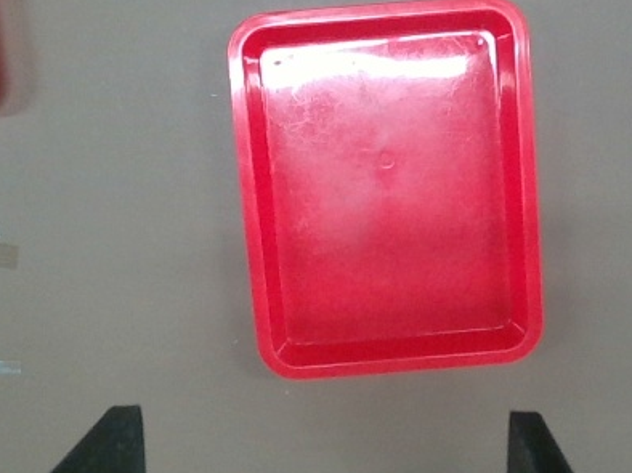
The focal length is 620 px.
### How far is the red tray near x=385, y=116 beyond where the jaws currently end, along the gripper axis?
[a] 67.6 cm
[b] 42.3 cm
b

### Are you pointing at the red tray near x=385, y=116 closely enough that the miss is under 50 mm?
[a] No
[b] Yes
a

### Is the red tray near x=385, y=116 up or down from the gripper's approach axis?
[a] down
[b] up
b

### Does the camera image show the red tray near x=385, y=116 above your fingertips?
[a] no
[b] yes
b

